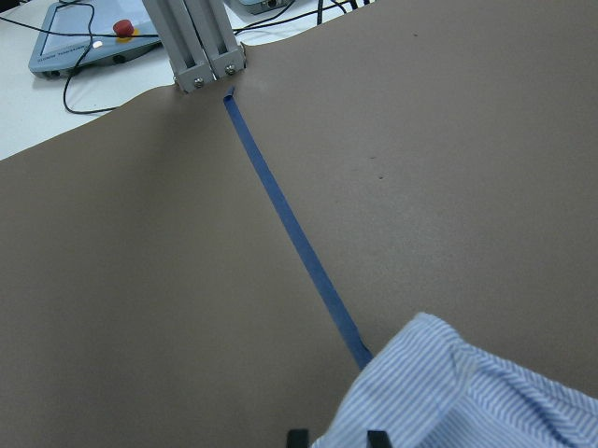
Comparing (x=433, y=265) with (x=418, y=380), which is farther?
(x=433, y=265)

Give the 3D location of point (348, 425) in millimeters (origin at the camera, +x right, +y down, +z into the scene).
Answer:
(19, 81, 172)

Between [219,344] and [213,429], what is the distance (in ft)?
0.15

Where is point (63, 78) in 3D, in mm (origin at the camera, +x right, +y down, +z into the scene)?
(-380, -231, 691)

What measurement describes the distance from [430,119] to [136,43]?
51.3cm

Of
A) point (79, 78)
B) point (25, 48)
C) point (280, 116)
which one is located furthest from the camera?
point (25, 48)

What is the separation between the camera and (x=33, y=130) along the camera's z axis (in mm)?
627

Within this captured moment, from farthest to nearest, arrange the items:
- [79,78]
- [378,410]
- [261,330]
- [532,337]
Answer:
[79,78]
[261,330]
[532,337]
[378,410]

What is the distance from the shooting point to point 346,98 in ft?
1.21

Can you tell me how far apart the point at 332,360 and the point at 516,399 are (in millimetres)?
92

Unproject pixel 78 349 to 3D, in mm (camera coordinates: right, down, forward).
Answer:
(-144, 82, 279)

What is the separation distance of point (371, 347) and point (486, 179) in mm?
142

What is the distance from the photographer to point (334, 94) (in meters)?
0.38

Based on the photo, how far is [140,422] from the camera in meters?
0.24

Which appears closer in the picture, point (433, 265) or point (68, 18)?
point (433, 265)

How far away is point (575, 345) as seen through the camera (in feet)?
0.72

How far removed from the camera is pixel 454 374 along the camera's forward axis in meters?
0.19

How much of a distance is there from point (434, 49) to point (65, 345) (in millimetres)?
375

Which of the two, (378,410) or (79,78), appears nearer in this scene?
(378,410)

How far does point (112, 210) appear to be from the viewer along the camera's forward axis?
34.7 centimetres

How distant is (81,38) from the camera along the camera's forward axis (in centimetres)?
69.4

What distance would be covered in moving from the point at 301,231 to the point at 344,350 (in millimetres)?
89

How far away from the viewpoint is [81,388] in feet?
0.86
